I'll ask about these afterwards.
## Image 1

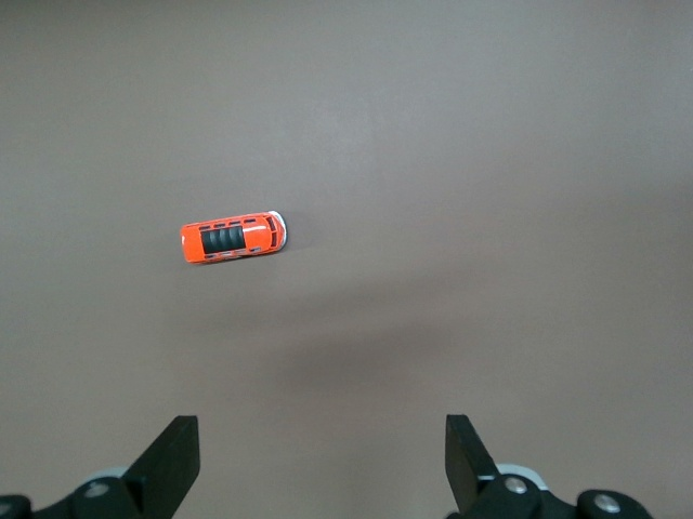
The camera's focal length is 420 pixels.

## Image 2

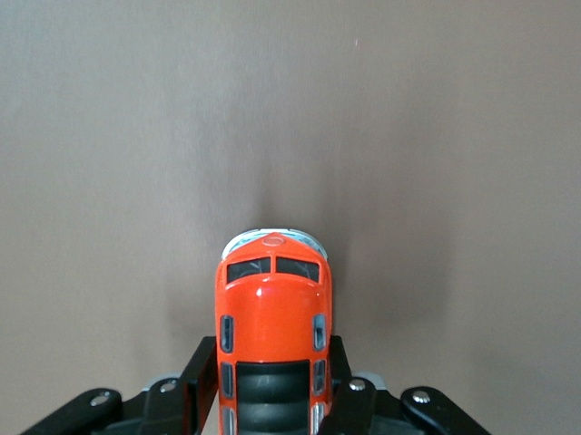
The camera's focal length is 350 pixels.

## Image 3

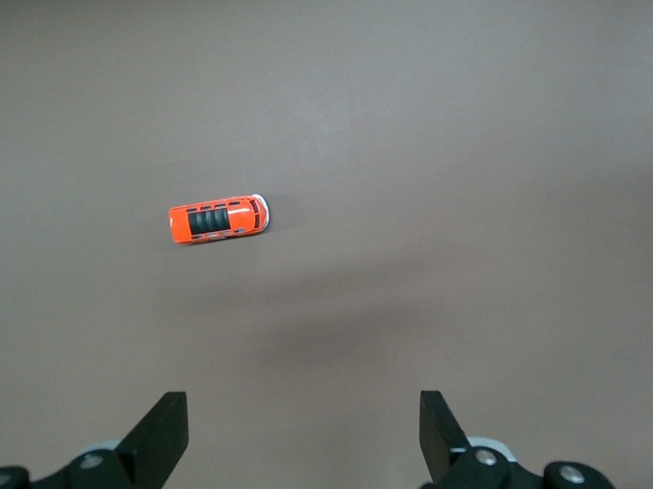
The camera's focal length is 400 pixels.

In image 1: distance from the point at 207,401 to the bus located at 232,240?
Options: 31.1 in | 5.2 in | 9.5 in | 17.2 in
9.5 in
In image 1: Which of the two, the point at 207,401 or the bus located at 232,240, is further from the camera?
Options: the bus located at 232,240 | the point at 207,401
the point at 207,401
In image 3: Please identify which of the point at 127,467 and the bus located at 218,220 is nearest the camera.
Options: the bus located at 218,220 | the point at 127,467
the point at 127,467
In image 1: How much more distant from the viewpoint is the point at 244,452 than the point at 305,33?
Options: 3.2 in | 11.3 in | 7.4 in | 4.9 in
3.2 in
